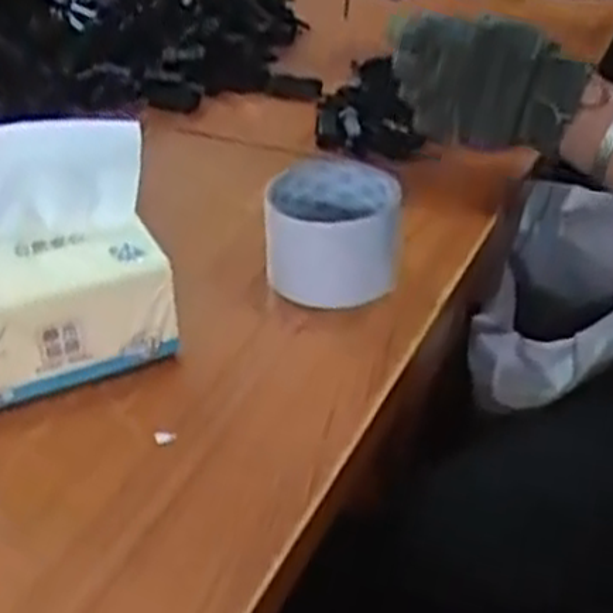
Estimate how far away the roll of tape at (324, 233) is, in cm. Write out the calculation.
Opposite edges: (333, 158), (333, 309)
Real span: about 9.8 cm
Span in pixels = 309 - 158 = 151 px
Focal length: about 1010 px
Distance = focal length * real span / span in pixels = 1010 * 9.8 / 151 = 65.5 cm
